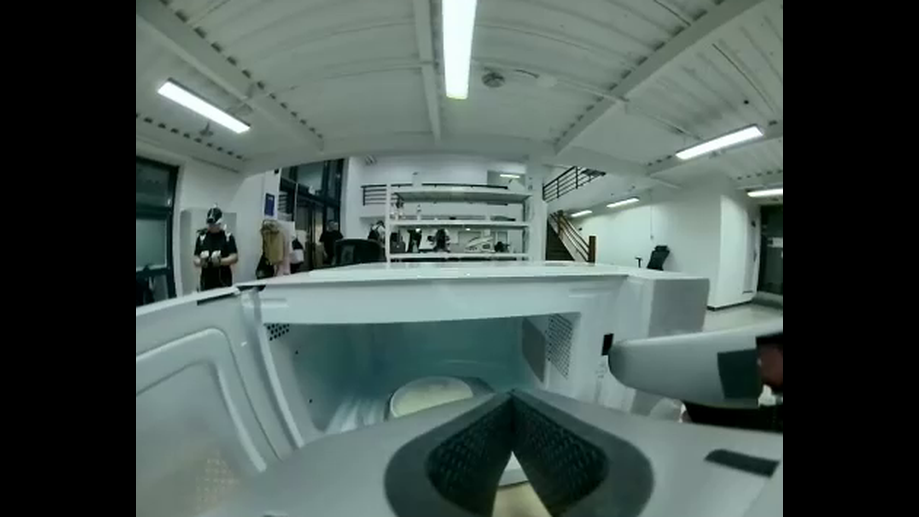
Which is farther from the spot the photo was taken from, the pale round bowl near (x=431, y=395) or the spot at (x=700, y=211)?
the spot at (x=700, y=211)

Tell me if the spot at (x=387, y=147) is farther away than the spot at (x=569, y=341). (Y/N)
Y

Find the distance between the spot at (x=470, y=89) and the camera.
2.31 m

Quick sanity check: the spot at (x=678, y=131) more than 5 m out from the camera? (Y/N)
N

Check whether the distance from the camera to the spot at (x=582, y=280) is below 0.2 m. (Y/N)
Y

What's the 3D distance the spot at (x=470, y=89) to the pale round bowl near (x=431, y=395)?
2.98 m

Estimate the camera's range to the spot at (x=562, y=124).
2.78 m

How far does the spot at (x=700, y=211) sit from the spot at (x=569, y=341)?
5.62 m

